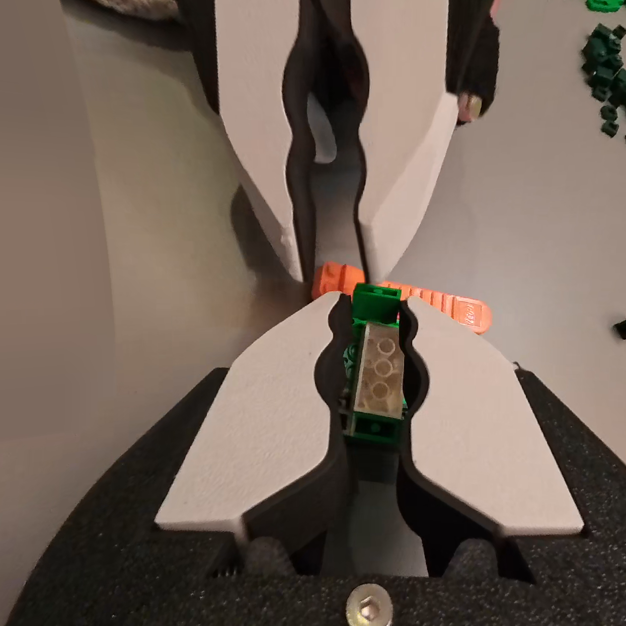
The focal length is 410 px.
How far back from the lens is the surface at (297,116)?
Answer:
Approx. 127 millimetres
Which is the closer of the two, the surface at (341,337) or the surface at (459,157)?
Answer:
The surface at (341,337)
Depth of the surface at (382,42) from the viewer?
Answer:
Approx. 109 millimetres
